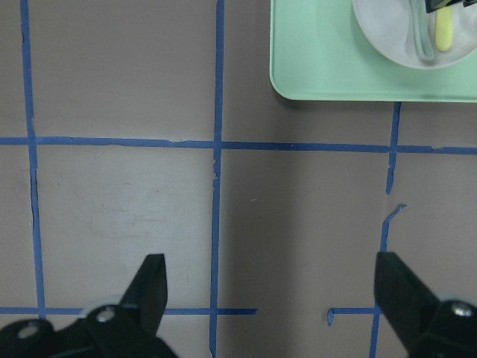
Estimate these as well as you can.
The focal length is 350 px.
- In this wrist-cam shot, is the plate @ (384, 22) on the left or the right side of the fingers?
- right
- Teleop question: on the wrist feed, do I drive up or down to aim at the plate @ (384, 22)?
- up
